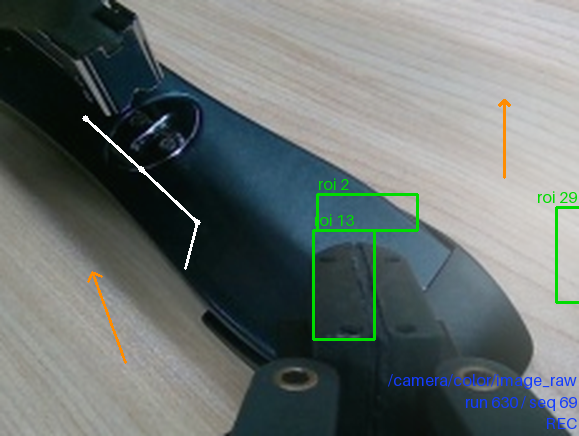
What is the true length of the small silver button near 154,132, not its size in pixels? 2.6cm
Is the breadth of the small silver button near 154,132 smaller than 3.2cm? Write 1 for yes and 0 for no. 1
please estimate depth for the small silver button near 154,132 14.6cm
